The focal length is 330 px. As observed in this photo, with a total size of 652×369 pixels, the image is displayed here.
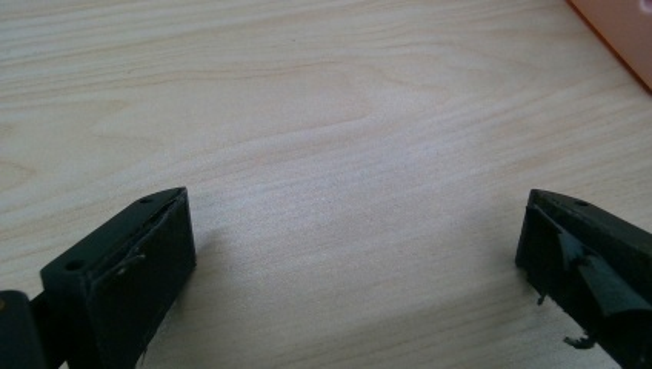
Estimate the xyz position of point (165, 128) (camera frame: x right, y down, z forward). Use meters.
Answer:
(-0.054, -0.019, 0.112)

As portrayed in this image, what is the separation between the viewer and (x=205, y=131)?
11.1cm

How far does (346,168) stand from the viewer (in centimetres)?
10.2

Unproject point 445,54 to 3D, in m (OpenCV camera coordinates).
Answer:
(0.043, -0.047, 0.121)

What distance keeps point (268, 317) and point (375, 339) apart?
0.027m

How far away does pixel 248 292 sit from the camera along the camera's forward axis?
87mm

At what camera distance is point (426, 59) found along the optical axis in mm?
120

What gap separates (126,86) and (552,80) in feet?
0.491

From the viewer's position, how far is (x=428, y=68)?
4.65 inches

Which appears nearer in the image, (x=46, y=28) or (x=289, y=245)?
(x=289, y=245)

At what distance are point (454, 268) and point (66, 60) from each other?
0.155 meters

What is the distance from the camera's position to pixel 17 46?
131 millimetres

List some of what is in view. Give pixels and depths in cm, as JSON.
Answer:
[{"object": "basket", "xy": [623, 31], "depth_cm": 11.0}]

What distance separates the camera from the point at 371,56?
123 mm

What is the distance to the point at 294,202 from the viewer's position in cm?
9.8
